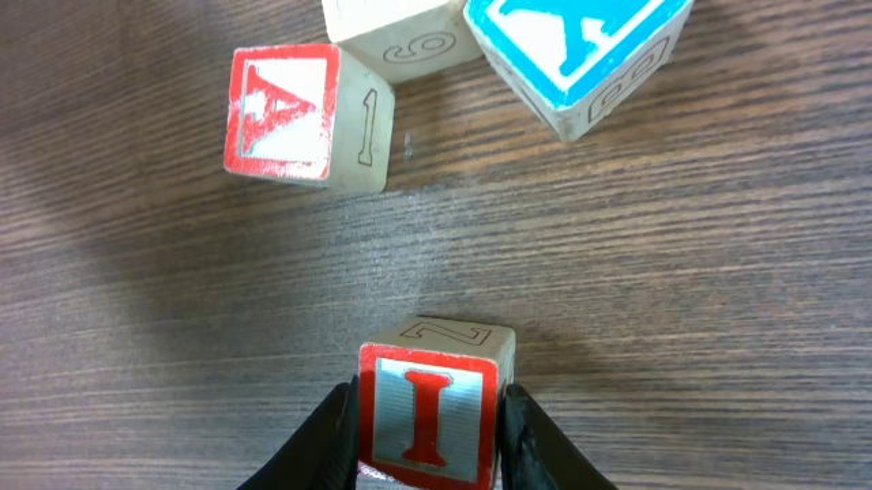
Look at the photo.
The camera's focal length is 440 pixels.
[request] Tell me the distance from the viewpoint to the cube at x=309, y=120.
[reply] about 9.7 cm
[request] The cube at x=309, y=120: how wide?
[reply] about 4.0 cm
